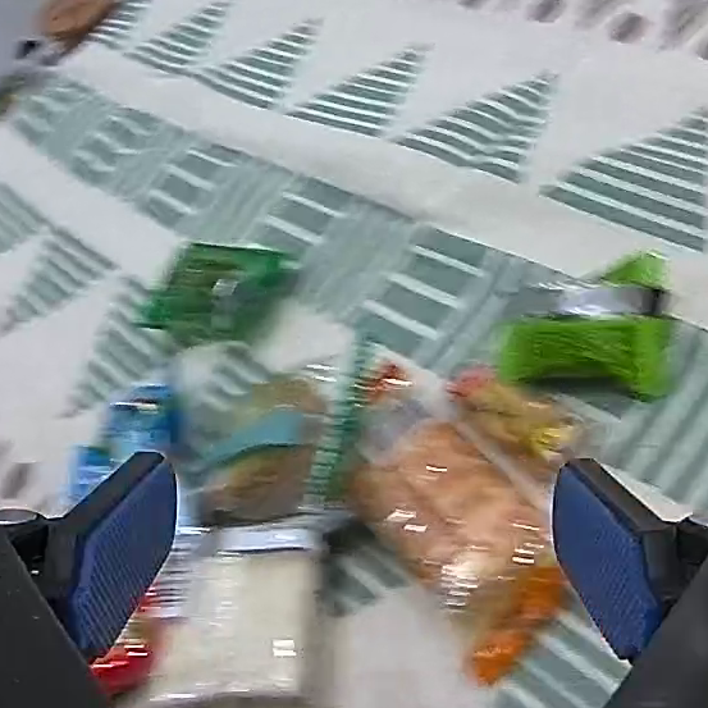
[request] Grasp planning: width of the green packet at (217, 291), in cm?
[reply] 4.6 centimeters
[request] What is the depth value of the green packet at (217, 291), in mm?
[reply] 378 millimeters
